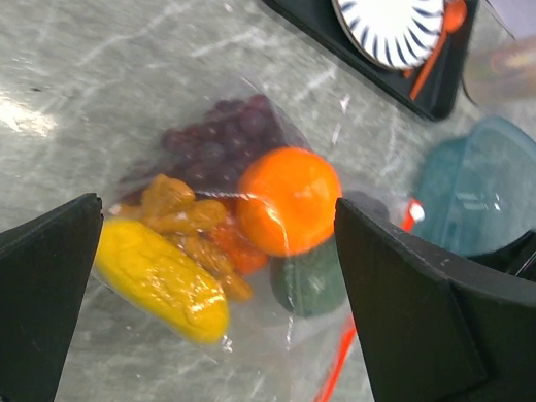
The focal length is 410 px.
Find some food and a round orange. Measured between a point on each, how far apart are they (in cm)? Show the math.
Food: at (142, 265), depth: about 28.0 cm
Round orange: at (291, 188), depth: about 28.9 cm
Gap across the image: about 11.7 cm
Depth gap = 28.9 - 28.0 = 0.9 cm
Straight-line distance = sqrt(gap across the image^2 + depth gap^2) = sqrt(11.7^2 + 0.9^2) = 11.7 cm
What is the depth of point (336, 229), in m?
0.148
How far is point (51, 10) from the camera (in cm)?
32.1
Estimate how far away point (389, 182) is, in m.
0.512
